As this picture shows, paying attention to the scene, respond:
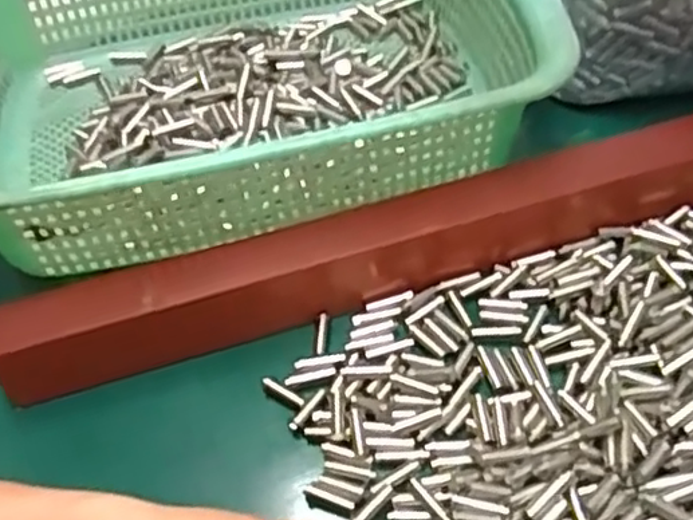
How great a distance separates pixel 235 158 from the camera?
318 mm

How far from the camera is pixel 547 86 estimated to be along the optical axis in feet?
1.10

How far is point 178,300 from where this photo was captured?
0.34 meters

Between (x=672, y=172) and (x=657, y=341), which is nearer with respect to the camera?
(x=657, y=341)

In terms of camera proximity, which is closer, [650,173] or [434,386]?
[434,386]

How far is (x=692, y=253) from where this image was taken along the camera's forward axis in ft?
1.17

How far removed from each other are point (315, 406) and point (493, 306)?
0.09 m

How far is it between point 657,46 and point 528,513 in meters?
0.24

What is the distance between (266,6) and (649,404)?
1.088 feet

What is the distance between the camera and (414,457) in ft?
1.02

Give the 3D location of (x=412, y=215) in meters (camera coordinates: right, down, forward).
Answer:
(0.028, -0.019, 0.346)

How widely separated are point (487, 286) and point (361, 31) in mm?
204

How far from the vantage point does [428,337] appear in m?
0.35

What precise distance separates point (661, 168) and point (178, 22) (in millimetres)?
296

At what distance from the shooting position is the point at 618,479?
0.937 ft

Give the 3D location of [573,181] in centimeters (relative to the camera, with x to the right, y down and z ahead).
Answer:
(10.2, -3.5, 36.1)

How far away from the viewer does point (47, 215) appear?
335 mm

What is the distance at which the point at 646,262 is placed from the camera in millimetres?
352

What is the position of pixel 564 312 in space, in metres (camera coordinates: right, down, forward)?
(0.095, 0.023, 0.346)

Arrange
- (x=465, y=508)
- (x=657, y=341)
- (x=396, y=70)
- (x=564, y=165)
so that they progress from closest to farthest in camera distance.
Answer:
(x=465, y=508) → (x=657, y=341) → (x=564, y=165) → (x=396, y=70)

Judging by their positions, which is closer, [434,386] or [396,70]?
[434,386]

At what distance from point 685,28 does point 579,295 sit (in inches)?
5.49

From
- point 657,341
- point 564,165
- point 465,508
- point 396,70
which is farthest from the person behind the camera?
point 396,70
